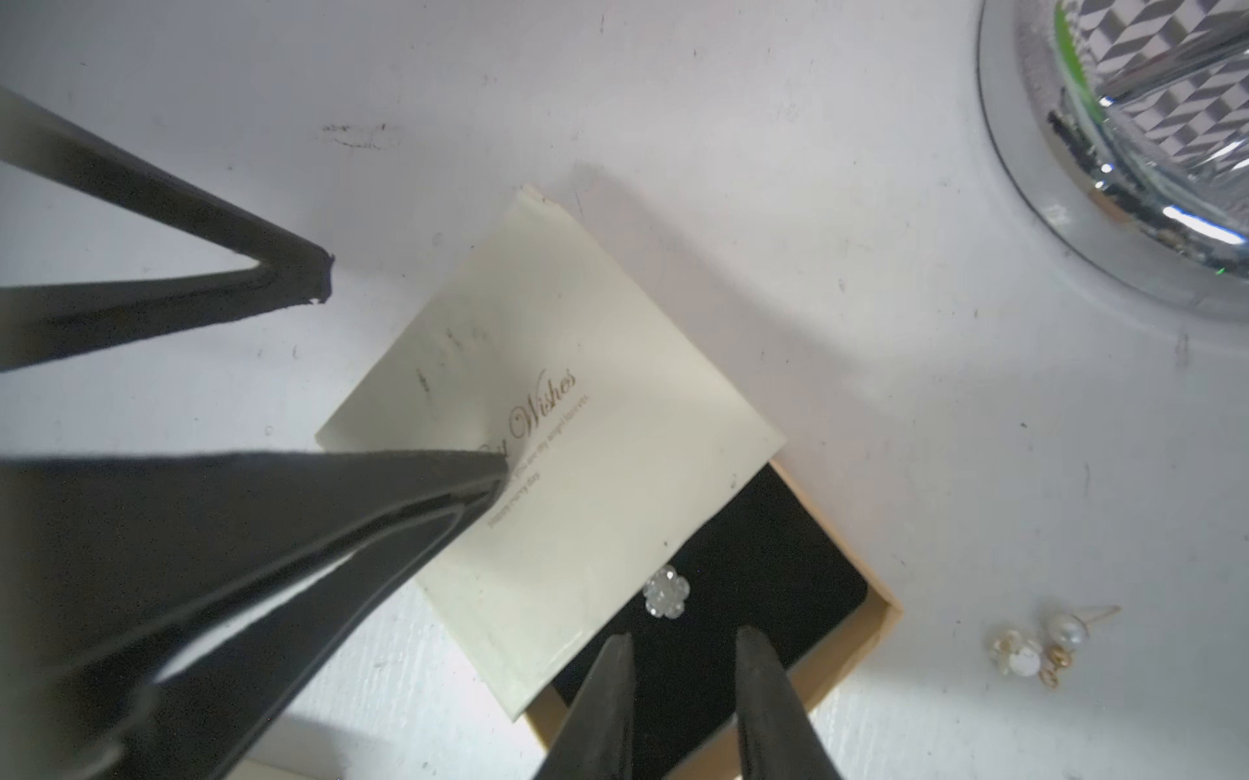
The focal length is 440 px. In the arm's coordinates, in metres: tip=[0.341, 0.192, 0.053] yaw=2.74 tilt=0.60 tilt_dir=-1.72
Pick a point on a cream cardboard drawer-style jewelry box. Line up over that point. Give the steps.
Cream cardboard drawer-style jewelry box: pixel (574, 379)
Going straight down, the gripper lands at: (673, 602)
Gap right in the picture ~ -0.023 m
Gap up in the picture ~ 0.057 m
Picture right, in the arm's axes = (cos(yaw), sin(yaw)) = (cos(2.74), sin(2.74)) = (-0.920, 0.391)
Picture up, in the arm's axes = (-sin(yaw), cos(yaw)) = (-0.391, -0.920)
Move = gap right * picture right + gap up * picture up = -0.023 * (-0.920, 0.391) + 0.057 * (-0.391, -0.920) = (-0.001, -0.061) m
Goal = tip + move = (0.341, 0.192) + (-0.001, -0.061) = (0.340, 0.131) m
Length of the move = sqrt((-0.001)**2 + (-0.061)**2) = 0.061 m
Lined up before the move (within 0.02 m)? 0.061 >= 0.02, so no
